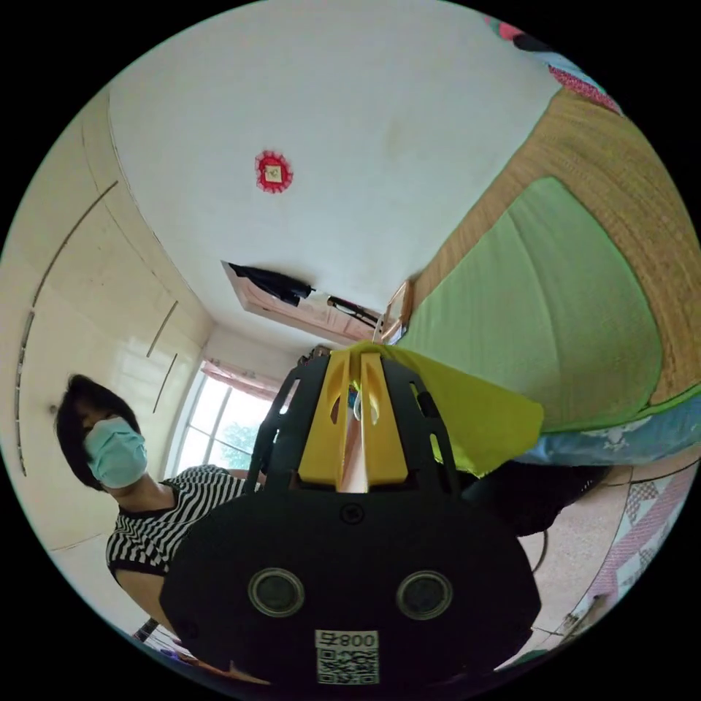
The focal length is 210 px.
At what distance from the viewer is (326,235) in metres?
1.02

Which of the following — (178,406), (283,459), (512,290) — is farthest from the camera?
(178,406)

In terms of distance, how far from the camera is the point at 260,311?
2.23 metres

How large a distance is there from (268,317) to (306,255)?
125.4 centimetres

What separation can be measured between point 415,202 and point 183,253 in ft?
6.47

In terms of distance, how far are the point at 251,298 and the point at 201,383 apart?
6.220 ft

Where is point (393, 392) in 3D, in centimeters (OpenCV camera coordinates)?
(1.7, 1.5, 8.9)

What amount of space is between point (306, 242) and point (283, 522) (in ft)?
4.31

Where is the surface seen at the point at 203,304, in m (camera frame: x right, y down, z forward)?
(-2.087, -0.729, 2.340)

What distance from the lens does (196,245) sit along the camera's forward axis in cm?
125.2

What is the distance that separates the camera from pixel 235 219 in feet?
3.22

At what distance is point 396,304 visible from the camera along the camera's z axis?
4.021ft

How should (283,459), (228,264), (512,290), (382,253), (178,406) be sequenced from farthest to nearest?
(178,406) → (228,264) → (382,253) → (512,290) → (283,459)

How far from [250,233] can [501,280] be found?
1382mm

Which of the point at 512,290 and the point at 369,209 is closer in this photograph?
the point at 512,290

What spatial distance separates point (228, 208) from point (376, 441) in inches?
57.33

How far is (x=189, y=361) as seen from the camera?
2542mm

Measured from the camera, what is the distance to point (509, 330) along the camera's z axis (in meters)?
0.40

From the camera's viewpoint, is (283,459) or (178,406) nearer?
(283,459)

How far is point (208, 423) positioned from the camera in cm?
276.8

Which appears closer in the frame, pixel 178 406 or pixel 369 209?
pixel 369 209

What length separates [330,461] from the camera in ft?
0.21

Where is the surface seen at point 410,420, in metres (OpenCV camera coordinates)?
(0.022, 0.025, 0.077)
